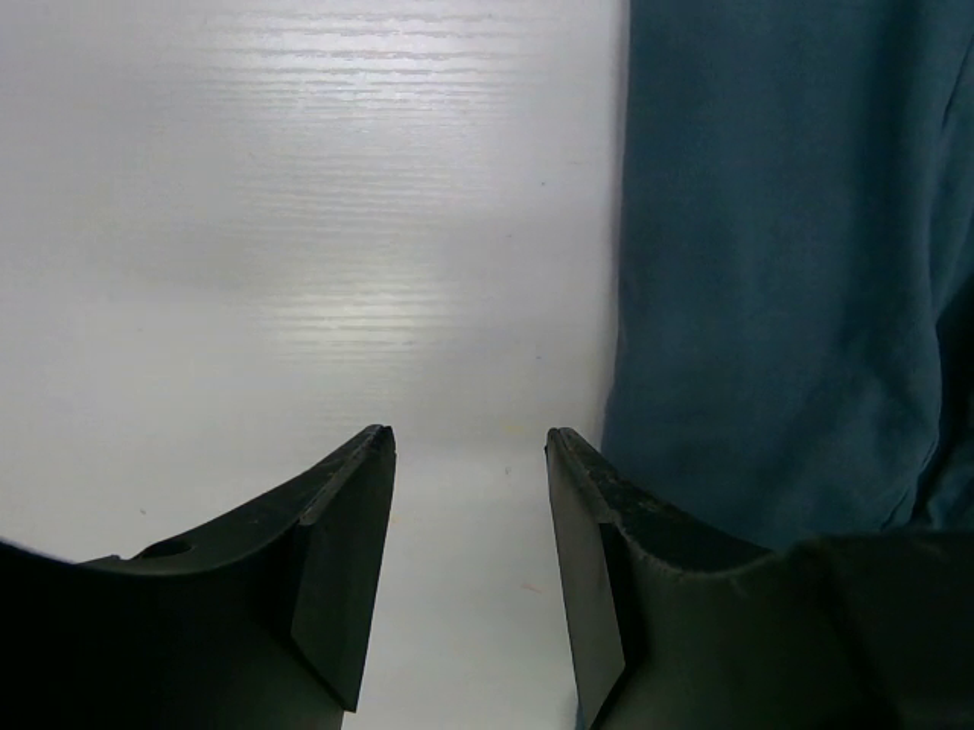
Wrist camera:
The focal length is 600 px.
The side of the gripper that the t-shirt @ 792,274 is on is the right.
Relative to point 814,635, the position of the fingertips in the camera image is higher.
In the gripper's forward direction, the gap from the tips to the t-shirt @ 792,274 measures 7.1 centimetres.
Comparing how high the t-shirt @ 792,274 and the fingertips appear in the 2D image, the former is higher.
